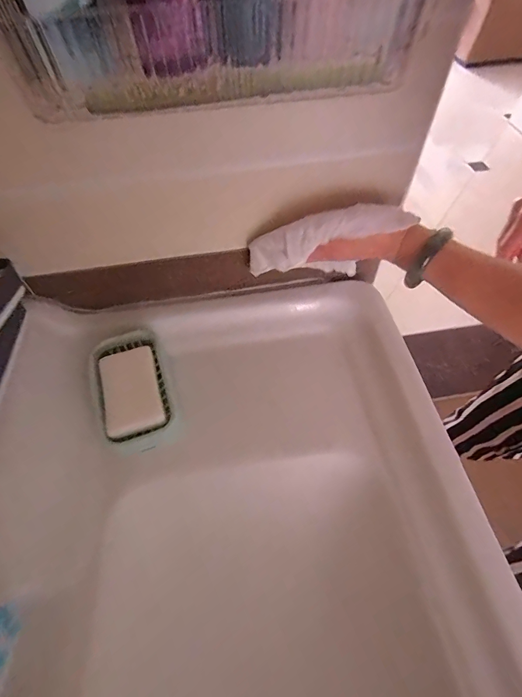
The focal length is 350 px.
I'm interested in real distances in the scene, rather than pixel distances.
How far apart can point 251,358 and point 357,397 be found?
0.487 ft

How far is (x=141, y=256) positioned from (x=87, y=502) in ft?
0.916

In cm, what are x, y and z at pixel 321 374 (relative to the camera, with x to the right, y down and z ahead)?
(8.2, 3.5, 46.6)

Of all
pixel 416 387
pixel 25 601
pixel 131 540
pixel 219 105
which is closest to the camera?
pixel 219 105

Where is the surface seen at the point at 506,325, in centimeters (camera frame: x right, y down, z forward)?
(23.1, -2.1, 32.8)

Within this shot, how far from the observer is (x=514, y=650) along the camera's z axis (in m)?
0.302

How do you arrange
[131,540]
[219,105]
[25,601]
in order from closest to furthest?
[219,105], [25,601], [131,540]

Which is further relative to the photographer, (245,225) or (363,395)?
(363,395)

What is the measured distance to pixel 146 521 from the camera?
0.387m

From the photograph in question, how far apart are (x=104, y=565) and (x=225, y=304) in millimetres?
325

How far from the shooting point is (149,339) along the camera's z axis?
0.430 metres

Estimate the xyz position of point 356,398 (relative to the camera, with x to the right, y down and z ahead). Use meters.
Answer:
(0.124, 0.065, 0.455)

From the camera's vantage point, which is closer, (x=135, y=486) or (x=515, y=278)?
(x=515, y=278)

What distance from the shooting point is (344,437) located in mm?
447

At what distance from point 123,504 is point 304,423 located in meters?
0.233

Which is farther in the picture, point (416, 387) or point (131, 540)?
point (416, 387)

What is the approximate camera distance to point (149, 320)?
0.454 m

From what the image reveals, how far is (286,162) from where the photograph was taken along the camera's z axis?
1.183ft

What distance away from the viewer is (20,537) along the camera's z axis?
338 millimetres

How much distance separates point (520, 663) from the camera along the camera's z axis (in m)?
0.293

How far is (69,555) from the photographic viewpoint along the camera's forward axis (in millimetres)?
343

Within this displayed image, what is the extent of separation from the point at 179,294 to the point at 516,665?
1.691ft

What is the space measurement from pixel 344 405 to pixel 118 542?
304 millimetres
